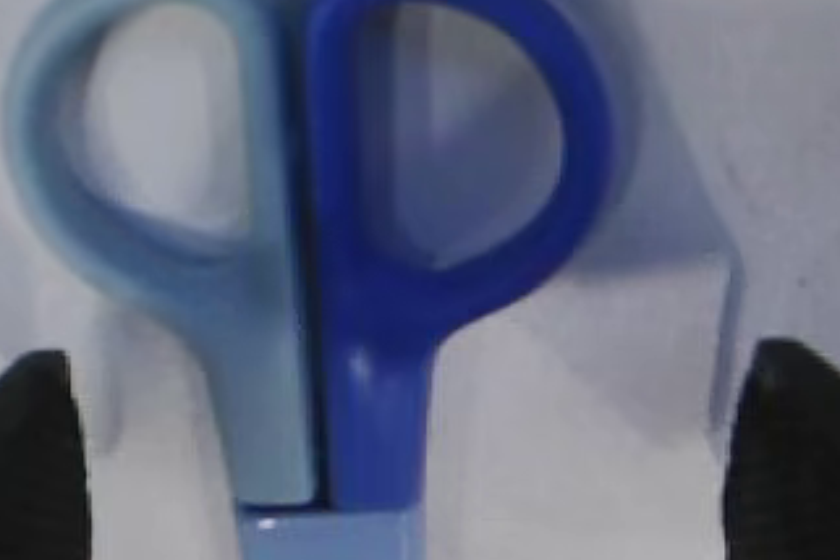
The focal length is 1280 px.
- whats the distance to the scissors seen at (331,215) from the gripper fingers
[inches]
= 0.8
